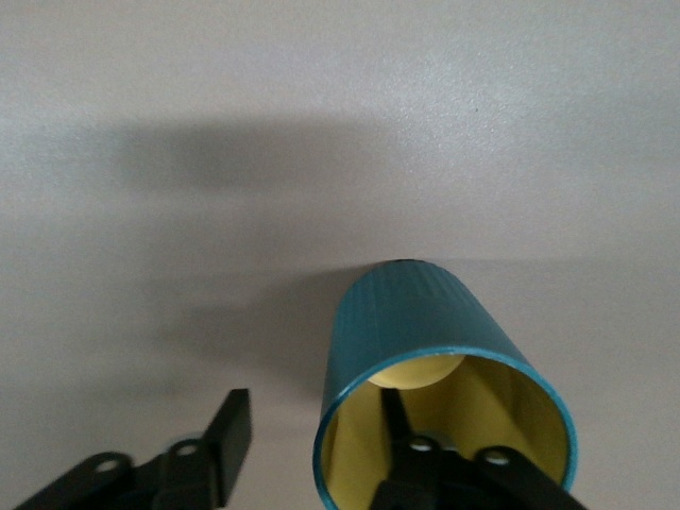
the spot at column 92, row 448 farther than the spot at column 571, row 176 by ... 49 millimeters
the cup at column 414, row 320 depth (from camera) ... 138 millimeters
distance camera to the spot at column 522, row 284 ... 210 millimeters
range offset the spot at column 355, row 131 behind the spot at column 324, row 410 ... 66 millimeters
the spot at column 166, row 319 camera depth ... 218 millimeters
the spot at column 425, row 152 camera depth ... 192 millimeters
